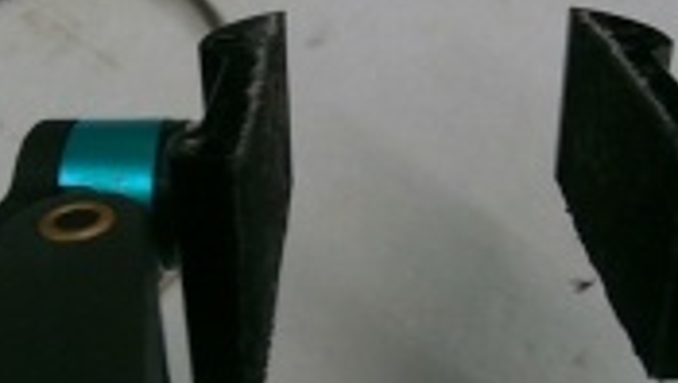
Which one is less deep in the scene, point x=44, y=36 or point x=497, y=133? Point x=497, y=133
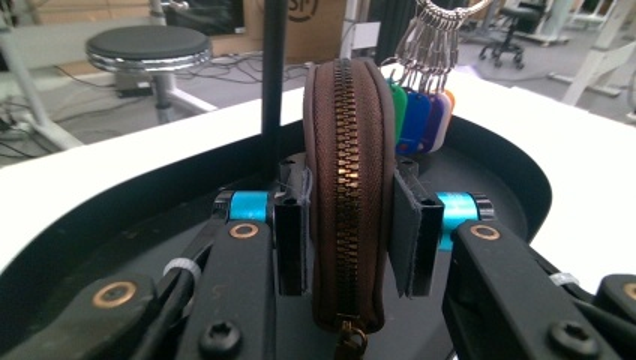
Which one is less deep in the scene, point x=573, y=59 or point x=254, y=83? Point x=254, y=83
